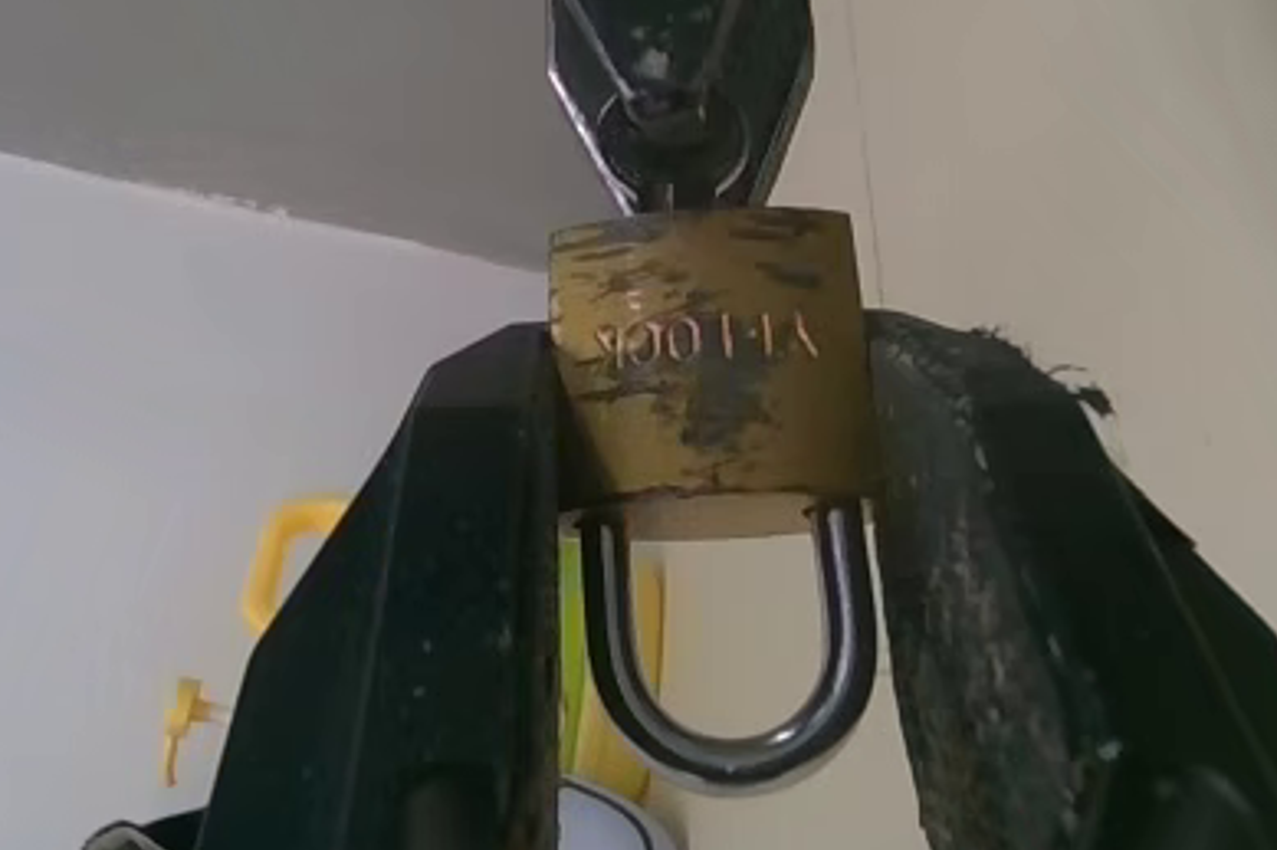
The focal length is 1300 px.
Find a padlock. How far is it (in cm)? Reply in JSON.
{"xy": [710, 326], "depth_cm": 9.2}
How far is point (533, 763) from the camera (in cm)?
6.1
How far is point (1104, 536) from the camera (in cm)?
6.7
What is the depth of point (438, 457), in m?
0.075
